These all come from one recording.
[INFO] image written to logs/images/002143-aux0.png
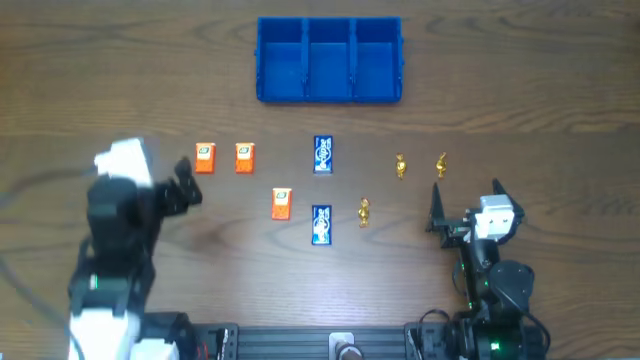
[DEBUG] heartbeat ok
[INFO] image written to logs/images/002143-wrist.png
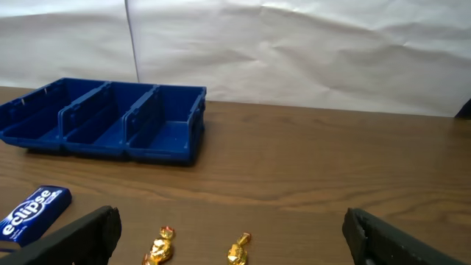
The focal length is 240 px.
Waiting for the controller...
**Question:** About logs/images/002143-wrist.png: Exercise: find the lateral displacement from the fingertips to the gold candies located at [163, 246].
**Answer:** left 7.9 cm

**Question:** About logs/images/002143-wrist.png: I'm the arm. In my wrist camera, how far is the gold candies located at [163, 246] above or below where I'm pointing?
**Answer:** down 15.5 cm

